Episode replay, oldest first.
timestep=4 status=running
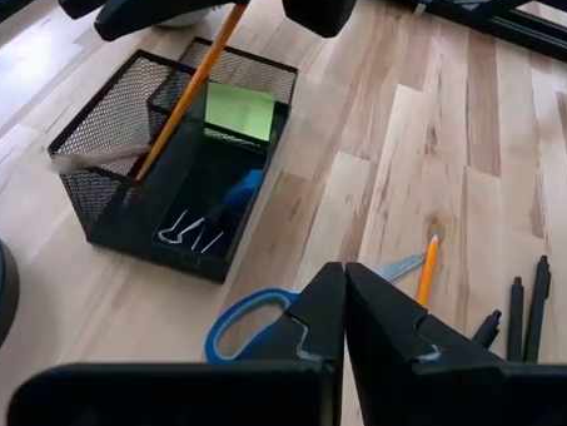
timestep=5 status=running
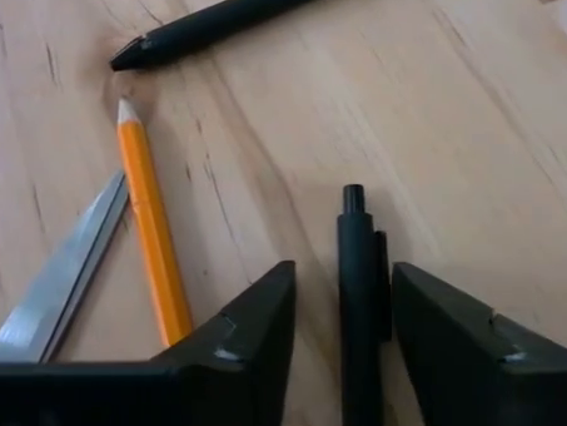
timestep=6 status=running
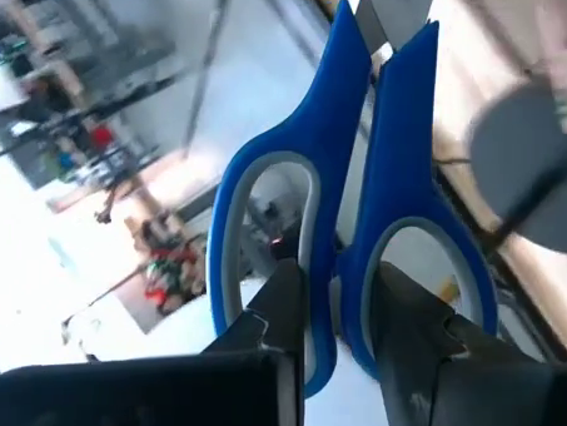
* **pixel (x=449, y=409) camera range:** 5.5 cm
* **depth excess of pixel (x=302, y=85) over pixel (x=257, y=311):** 201.6 cm
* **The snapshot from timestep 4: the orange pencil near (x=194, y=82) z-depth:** 26.0 cm
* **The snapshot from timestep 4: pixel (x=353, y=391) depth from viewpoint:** 27.1 cm
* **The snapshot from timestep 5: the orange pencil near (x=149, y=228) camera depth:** 10.9 cm
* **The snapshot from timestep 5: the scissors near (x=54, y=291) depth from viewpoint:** 10.7 cm
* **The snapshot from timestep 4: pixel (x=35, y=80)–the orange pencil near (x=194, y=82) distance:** 21.3 cm
